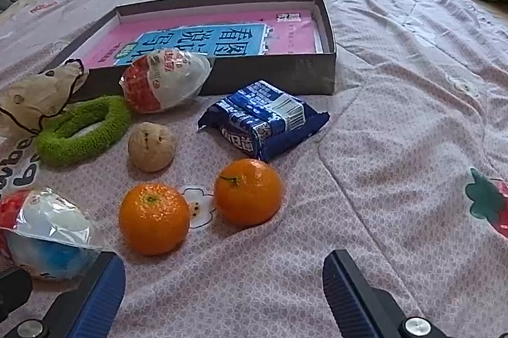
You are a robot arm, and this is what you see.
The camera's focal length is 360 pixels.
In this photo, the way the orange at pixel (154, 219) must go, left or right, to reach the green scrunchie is left.
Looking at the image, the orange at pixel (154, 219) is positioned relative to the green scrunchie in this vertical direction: down.
